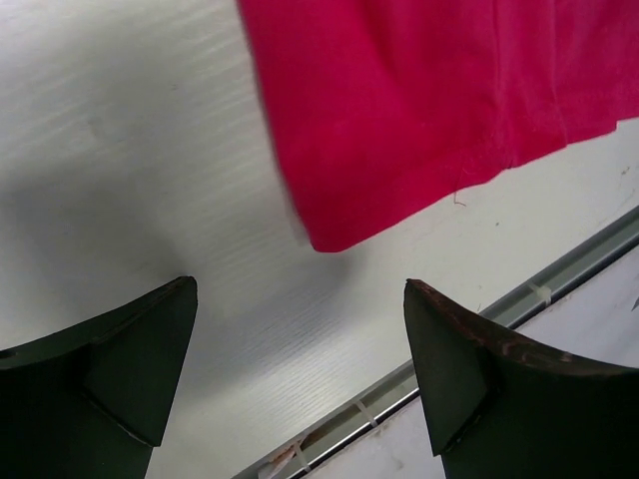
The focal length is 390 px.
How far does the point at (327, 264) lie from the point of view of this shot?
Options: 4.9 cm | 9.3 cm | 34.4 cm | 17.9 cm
17.9 cm
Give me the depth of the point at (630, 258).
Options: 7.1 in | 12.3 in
12.3 in
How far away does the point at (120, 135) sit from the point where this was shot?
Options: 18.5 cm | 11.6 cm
11.6 cm
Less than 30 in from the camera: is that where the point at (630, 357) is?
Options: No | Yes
Yes
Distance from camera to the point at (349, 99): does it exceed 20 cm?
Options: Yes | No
No
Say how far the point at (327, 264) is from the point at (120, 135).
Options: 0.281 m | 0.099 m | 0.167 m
0.099 m
